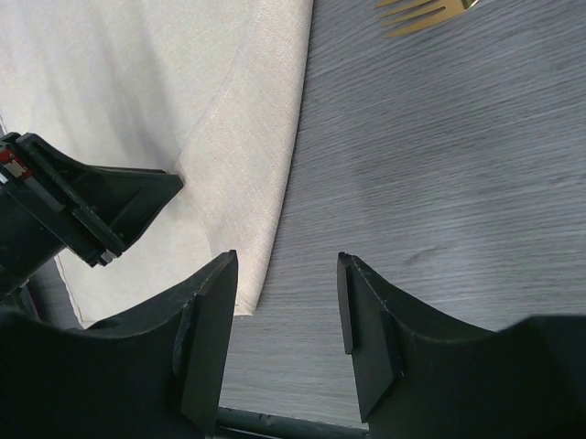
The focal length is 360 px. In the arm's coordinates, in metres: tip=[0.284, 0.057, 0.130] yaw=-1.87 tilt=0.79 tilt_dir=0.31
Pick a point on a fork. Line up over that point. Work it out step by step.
Fork: pixel (436, 17)
Where the gripper would land: (374, 208)
Offset right in the picture ≈ 0.031 m
Offset up in the picture ≈ 0.114 m
Picture right, in the arm's axes = (cos(yaw), sin(yaw)) = (cos(-1.87), sin(-1.87)) = (-0.295, -0.956)
Picture up, in the arm's axes = (-sin(yaw), cos(yaw)) = (0.956, -0.295)
Move = offset right × picture right + offset up × picture up = 0.031 × (-0.295, -0.956) + 0.114 × (0.956, -0.295) = (0.100, -0.063) m
Goal = tip + move = (0.284, 0.057) + (0.100, -0.063) = (0.384, -0.006) m
Distance to move = √(0.100² + (-0.063)²) = 0.118 m
Lined up before moving (within 0.02 m)? 0.118 ≥ 0.02, so no
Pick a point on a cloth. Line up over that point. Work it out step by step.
Cloth: pixel (186, 87)
Where the gripper would land: (374, 208)
Offset right in the picture ≈ -0.164 m
Offset up in the picture ≈ 0.085 m
Picture right, in the arm's axes = (cos(yaw), sin(yaw)) = (cos(-1.87), sin(-1.87)) = (-0.295, -0.956)
Picture up, in the arm's axes = (-sin(yaw), cos(yaw)) = (0.956, -0.295)
Move = offset right × picture right + offset up × picture up = -0.164 × (-0.295, -0.956) + 0.085 × (0.956, -0.295) = (0.130, 0.132) m
Goal = tip + move = (0.284, 0.057) + (0.130, 0.132) = (0.414, 0.189) m
Distance to move = √(0.130² + 0.132²) = 0.185 m
Lined up before moving (within 0.02 m)? 0.185 ≥ 0.02, so no
